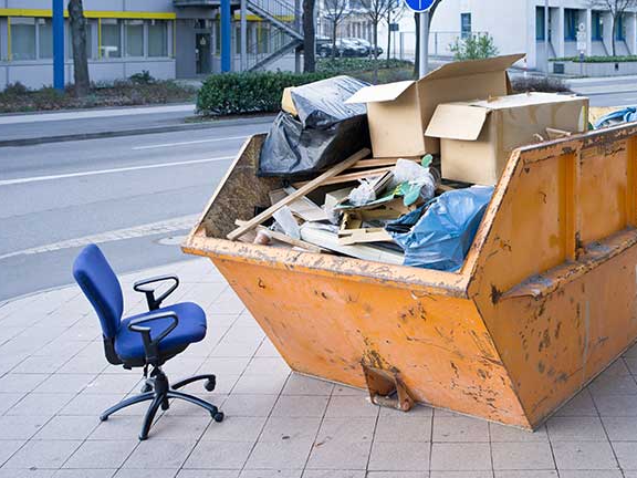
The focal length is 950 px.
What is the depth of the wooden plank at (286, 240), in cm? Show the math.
Endpoints: (256, 237), (323, 249)
True size ≈ 38.4 cm
Size in pixels = √((323 - 256)² + (249 - 237)²) = 68 px
Distance = focal length · true size / size in pixels = 950 · 38.4 / 68 = 536.5 cm
